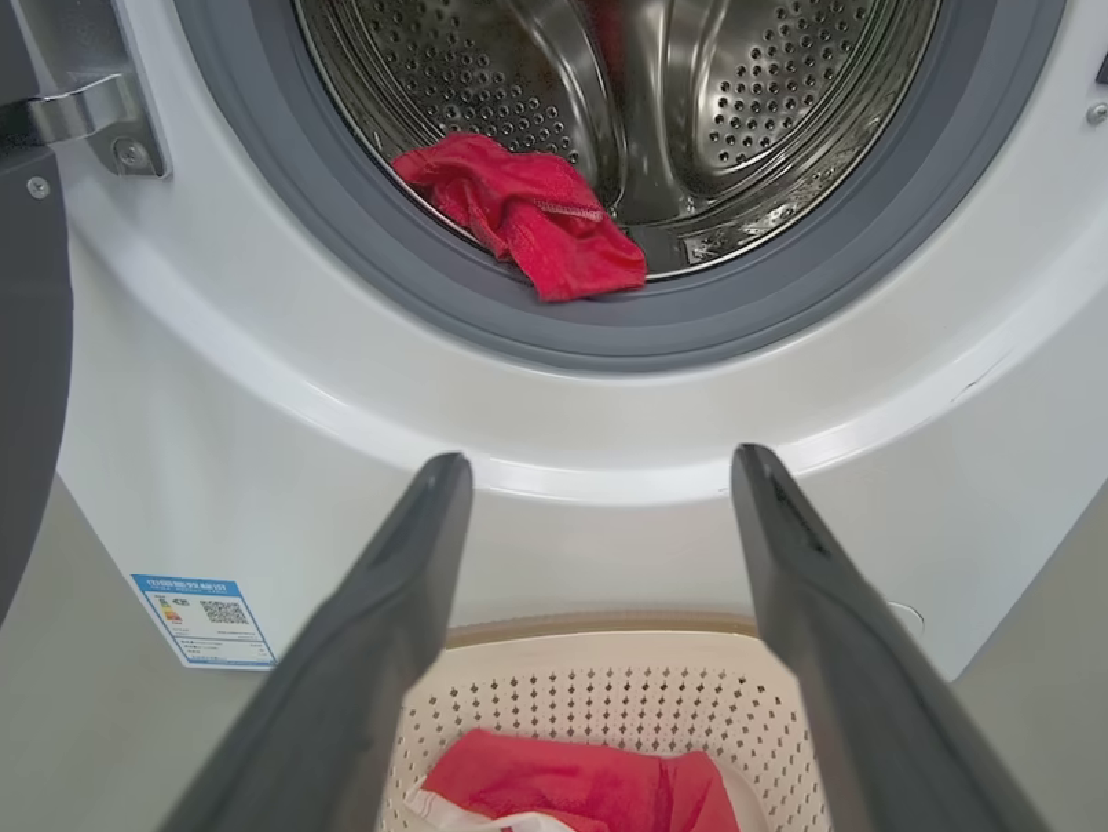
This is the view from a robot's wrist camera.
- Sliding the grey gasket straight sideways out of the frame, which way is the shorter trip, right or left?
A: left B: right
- B
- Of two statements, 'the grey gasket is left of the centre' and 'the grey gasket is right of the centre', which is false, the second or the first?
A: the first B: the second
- A
